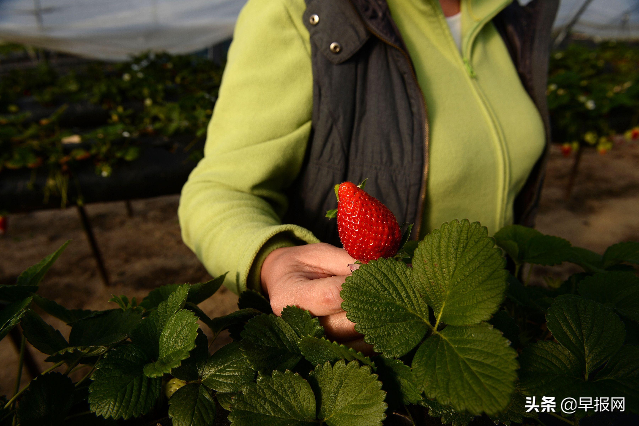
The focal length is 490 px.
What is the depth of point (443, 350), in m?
0.263
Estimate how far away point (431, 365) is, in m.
0.257
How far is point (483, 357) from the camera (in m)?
0.252
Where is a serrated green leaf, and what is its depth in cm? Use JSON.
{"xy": [467, 368], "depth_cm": 25.2}
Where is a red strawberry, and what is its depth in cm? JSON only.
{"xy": [365, 224], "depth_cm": 30.8}
